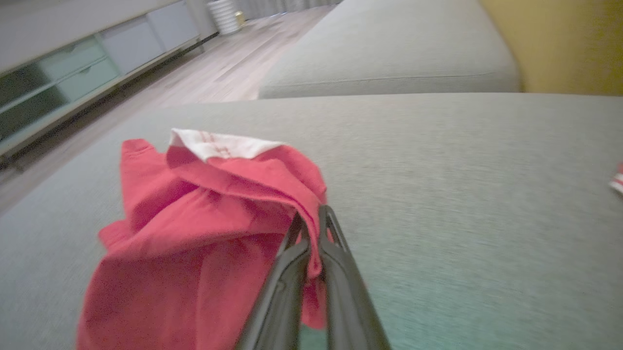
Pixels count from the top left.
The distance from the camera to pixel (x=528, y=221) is 15.4 cm.
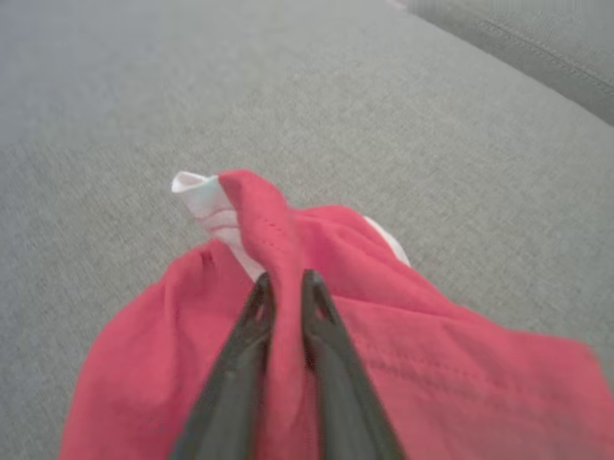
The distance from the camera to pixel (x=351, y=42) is 25.4 cm.
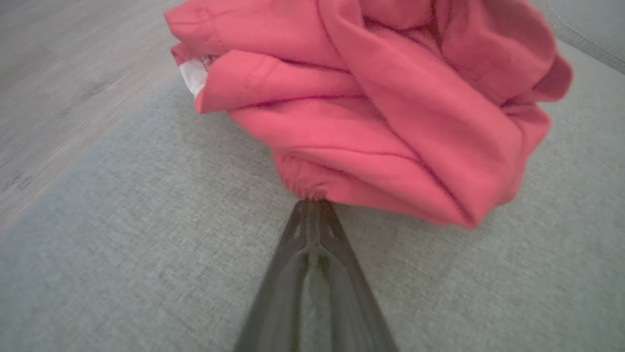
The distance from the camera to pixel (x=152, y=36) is 64.2 cm.
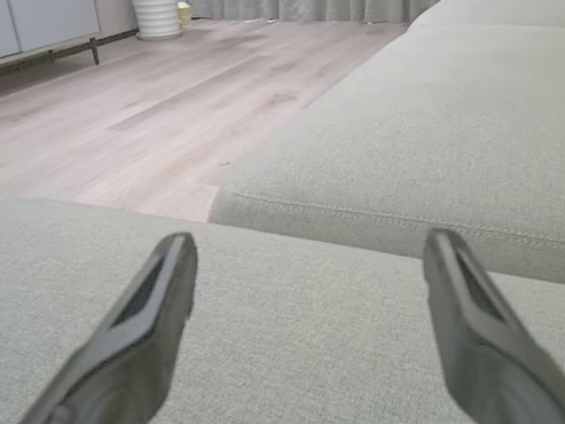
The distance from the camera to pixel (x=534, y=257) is 55.8 cm.
